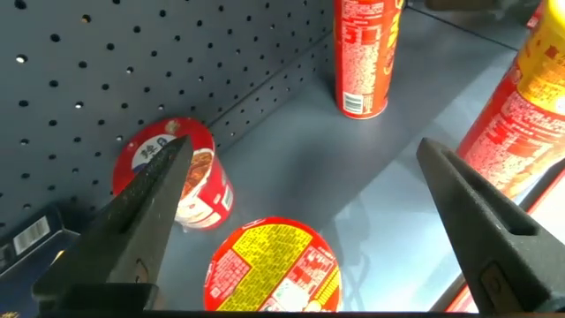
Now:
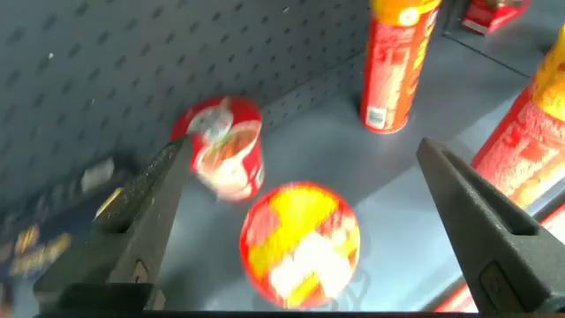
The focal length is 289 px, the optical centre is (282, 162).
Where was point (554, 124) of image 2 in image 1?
[546, 117]
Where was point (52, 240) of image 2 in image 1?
out of view
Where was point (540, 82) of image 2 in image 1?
[525, 70]
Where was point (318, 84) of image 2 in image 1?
[278, 82]
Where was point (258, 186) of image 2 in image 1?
[227, 209]
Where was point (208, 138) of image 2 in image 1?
hidden
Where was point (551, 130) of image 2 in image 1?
[542, 123]
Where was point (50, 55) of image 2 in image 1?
out of view
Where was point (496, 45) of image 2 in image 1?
[464, 13]
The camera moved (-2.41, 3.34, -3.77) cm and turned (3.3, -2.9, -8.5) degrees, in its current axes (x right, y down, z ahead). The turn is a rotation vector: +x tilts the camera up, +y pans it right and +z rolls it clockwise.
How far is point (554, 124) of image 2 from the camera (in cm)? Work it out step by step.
In image 1: (546, 117)
Lens distortion: small
With the camera's turn undone = (546, 117) rotated by (-3.3, 2.9, 8.5) degrees = (576, 174)
Disparity in y = 174 - 124 = 50 px
Pixels from centre = 174 - 162 = 12 px
Depth = (focal length · move down - pixels from centre · move ahead) / disparity = (289 · 3.34 - 12 · (-3.77)) / 50 = (965.26 - (-45.24)) / 50 = 1010.5 / 50 = 20.2 cm
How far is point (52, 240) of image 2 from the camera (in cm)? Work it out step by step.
In image 1: out of view, so can't triangulate
Depth ≈ 29.8 cm
